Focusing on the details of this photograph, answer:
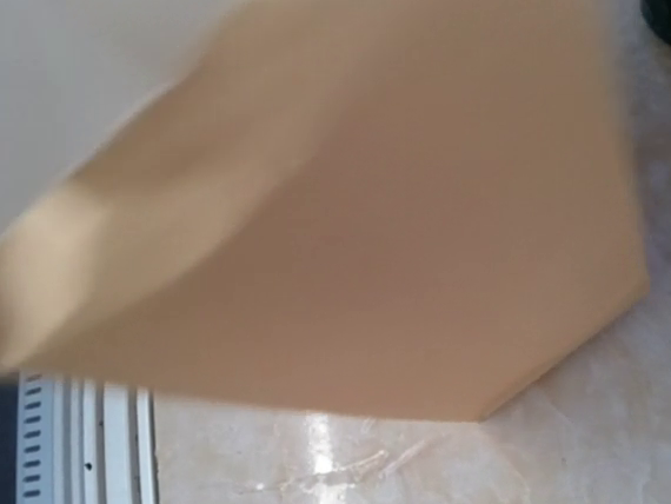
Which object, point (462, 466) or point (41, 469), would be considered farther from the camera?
point (41, 469)

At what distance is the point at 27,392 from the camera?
42.6 centimetres

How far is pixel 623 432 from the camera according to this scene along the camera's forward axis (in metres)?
0.271

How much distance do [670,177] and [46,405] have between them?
0.444 metres

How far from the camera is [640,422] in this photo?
0.269m

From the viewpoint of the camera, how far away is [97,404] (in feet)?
1.300

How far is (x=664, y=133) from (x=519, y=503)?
221 millimetres

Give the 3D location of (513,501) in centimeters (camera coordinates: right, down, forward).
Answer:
(8.8, 12.4, 27.9)

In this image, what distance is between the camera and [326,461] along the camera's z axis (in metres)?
0.323

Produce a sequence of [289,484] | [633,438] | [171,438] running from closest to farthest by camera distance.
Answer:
1. [633,438]
2. [289,484]
3. [171,438]

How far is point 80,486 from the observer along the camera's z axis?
376mm

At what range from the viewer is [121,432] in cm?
38.0

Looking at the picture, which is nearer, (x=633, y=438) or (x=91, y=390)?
(x=633, y=438)

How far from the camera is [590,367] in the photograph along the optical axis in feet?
0.947

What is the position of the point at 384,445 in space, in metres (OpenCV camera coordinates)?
(0.026, 0.104, 0.314)

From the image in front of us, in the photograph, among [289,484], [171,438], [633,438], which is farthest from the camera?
[171,438]

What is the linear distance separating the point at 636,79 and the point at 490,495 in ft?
0.843

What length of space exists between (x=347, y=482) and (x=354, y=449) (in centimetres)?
1.8

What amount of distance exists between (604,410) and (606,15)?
253 mm

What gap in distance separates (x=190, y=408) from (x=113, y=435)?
0.064 meters

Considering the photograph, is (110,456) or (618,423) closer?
(618,423)

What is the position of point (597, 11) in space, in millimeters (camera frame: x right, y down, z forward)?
(174, -161, 365)

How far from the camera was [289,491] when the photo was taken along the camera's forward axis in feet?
1.063
